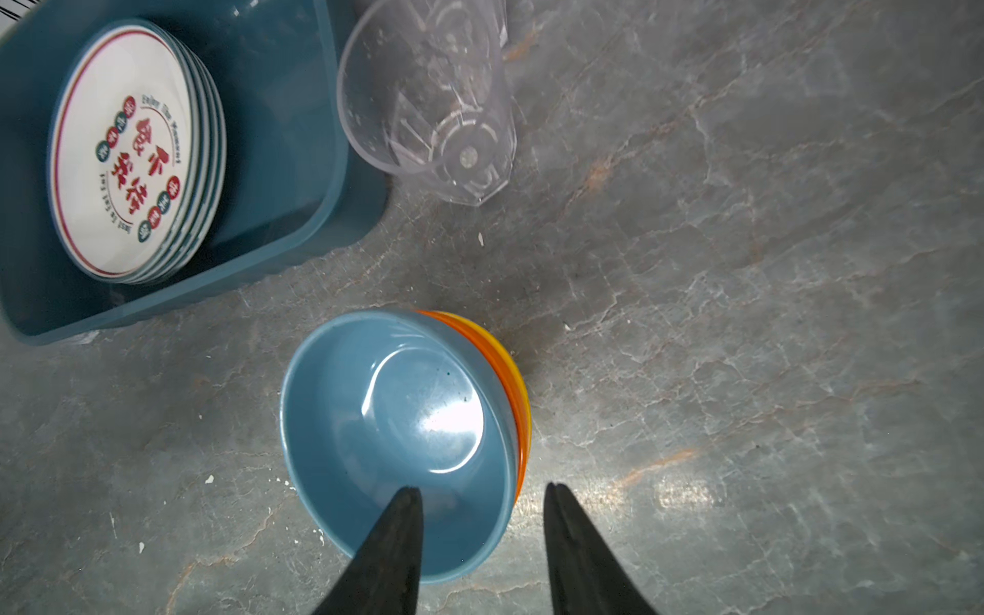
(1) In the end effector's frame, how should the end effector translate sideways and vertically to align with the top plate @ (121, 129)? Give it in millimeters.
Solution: In the tool frame, pointing the fingers straight at the top plate @ (121, 129) calls for a shift of 317 mm to the left and 81 mm up.
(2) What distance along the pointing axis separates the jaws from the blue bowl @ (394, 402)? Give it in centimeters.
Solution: The blue bowl @ (394, 402) is 8.1 cm ahead.
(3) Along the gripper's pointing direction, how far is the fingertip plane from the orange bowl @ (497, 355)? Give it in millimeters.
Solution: Approx. 70 mm.
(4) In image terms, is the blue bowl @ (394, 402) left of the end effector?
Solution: yes
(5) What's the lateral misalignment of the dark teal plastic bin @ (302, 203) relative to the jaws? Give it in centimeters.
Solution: Roughly 14.0 cm to the left for the dark teal plastic bin @ (302, 203).
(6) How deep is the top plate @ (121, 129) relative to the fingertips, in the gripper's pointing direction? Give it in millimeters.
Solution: 283 mm from the fingertips.
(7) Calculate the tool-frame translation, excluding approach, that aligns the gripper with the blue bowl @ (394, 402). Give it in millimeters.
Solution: The alignment correction needed for the blue bowl @ (394, 402) in the end effector's frame is 43 mm to the left and 39 mm down.
